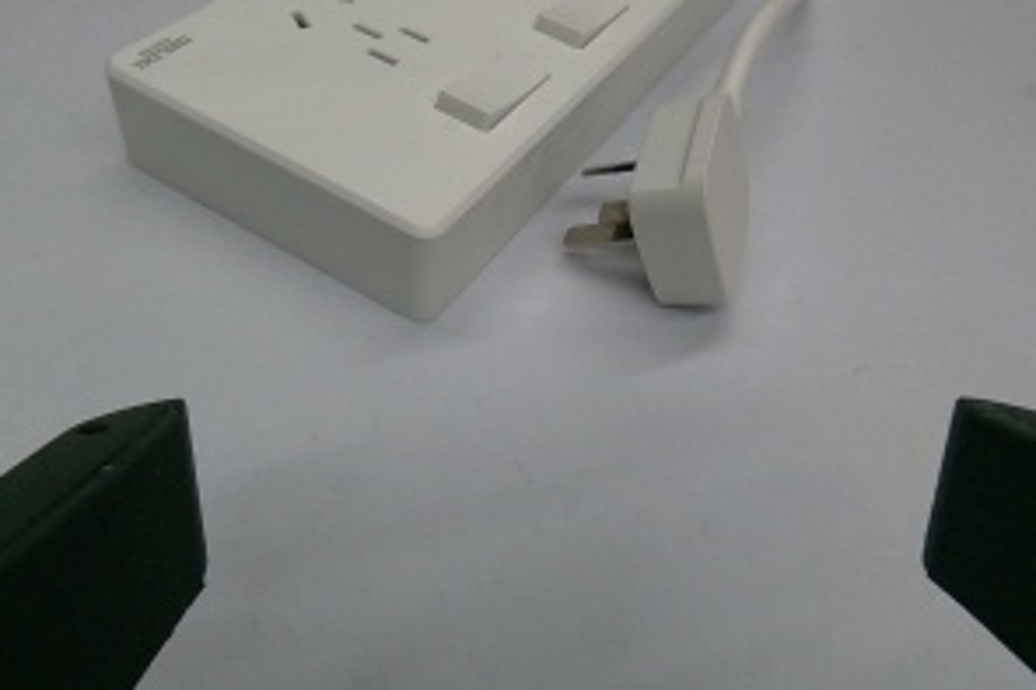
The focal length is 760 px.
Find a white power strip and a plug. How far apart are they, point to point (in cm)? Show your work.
White power strip: pixel (376, 127), depth ≈ 16.1 cm
Plug: pixel (680, 215), depth ≈ 15.1 cm
Offset in the image plane ≈ 6.6 cm
Depth offset = 16.1 − 15.1 = 1.0 cm
Straight-line distance = √(offset in the image plane² + depth offset²) = √(6.6² + 1.0²) = 6.7 cm
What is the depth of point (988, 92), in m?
0.255
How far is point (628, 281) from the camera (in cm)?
18.0
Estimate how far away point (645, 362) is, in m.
0.167
